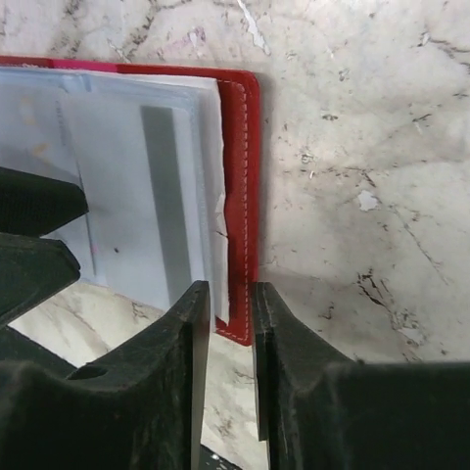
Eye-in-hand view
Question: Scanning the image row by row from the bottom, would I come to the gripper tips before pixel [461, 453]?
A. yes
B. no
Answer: B

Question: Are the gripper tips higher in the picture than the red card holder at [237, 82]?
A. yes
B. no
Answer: B

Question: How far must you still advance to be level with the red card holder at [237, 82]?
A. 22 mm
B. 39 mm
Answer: B

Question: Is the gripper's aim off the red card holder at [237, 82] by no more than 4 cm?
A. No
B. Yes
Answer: A

